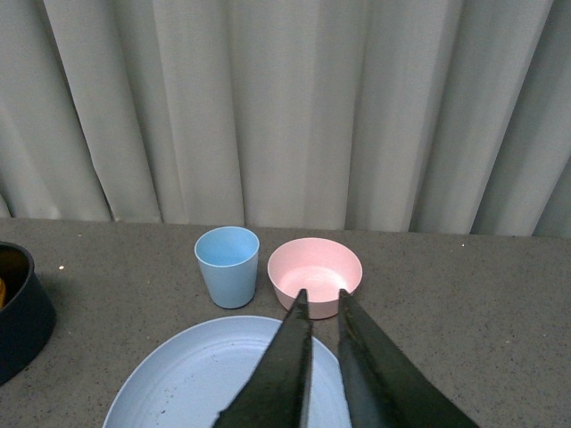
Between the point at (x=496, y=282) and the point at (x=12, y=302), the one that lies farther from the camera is the point at (x=496, y=282).
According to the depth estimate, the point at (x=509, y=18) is 431 millimetres from the camera.
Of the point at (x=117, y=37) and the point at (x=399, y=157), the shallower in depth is the point at (x=117, y=37).
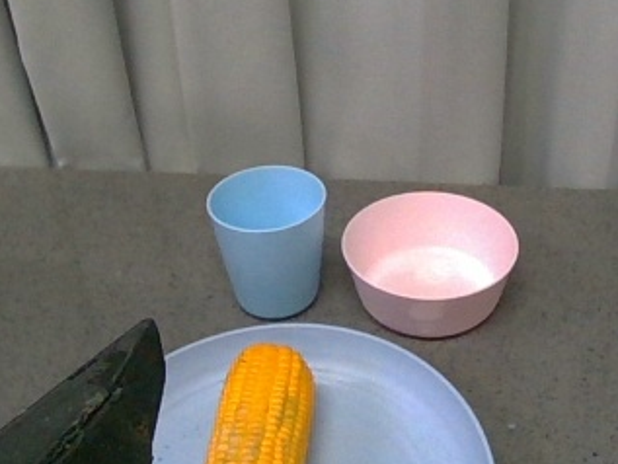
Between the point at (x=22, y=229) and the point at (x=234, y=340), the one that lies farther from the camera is the point at (x=22, y=229).
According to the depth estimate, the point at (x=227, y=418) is 415 millimetres from the camera.
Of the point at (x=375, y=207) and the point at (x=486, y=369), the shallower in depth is the point at (x=486, y=369).
